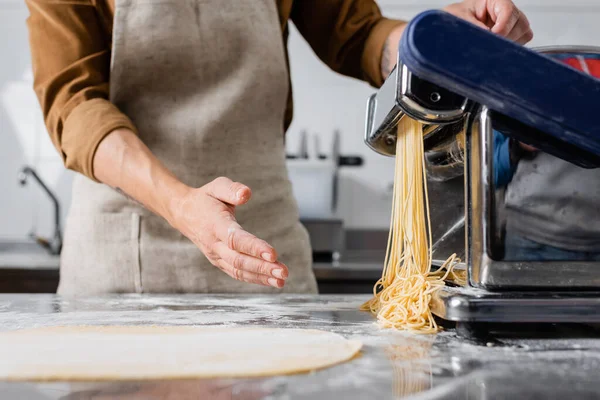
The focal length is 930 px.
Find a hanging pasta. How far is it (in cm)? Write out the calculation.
Location: (409, 245)
Edge pixels: (407, 329), (411, 119)
Span in pixels = sqrt((411 - 407)^2 + (329 - 119)^2) = 210 px
True span ≈ 23.2 cm
Depth = focal length * true span / span in pixels = 930 * 23.2 / 210 = 102.7 cm
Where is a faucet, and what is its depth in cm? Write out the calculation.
Location: (57, 231)
Edge pixels: (30, 167), (57, 254)
Span in pixels = sqrt((57 - 30)^2 + (254 - 167)^2) = 91 px
True span ≈ 22.8 cm
Depth = focal length * true span / span in pixels = 930 * 22.8 / 91 = 233.0 cm
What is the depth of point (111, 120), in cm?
122.7
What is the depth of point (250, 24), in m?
1.393
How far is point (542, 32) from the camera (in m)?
2.411
